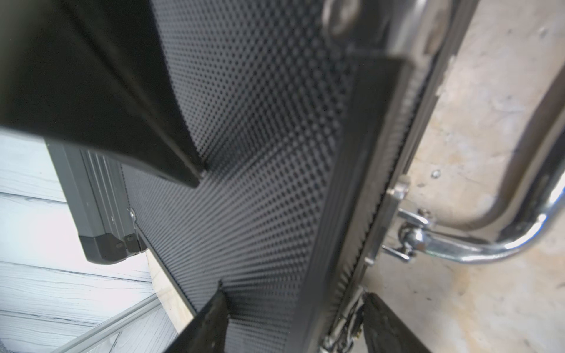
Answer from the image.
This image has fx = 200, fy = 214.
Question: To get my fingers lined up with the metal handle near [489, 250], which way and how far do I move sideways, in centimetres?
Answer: Just about 6.9 cm right.

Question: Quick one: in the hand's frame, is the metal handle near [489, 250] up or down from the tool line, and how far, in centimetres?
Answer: Around 3.9 cm up, I think.

